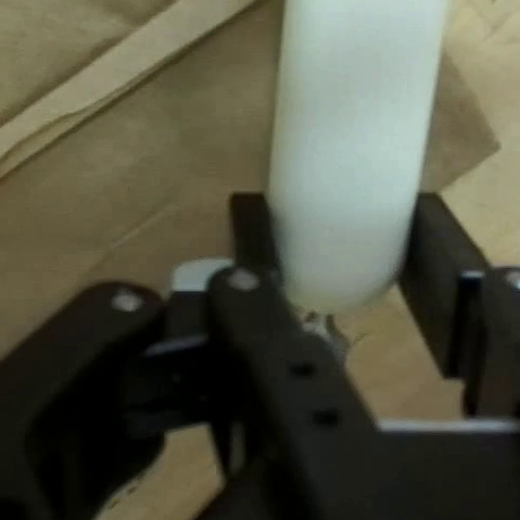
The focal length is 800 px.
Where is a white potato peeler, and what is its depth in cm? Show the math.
Position in the image: (371, 18)
Edges: (282, 24), (441, 48)
Apparent size = sqrt((441 - 282)^2 + (48 - 24)^2) = 161 px
Real size: about 2.9 cm
Depth = focal length * real size / apparent size = 800 * 2.9 / 161 = 14.4 cm
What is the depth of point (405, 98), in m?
0.15
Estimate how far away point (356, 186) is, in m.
0.15
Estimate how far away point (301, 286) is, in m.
0.16
